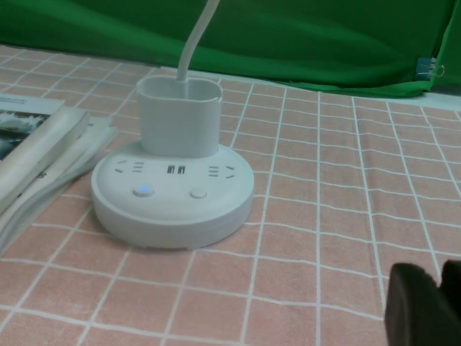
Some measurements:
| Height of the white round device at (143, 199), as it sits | 0.033 m |
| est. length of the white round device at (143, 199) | 0.127 m |
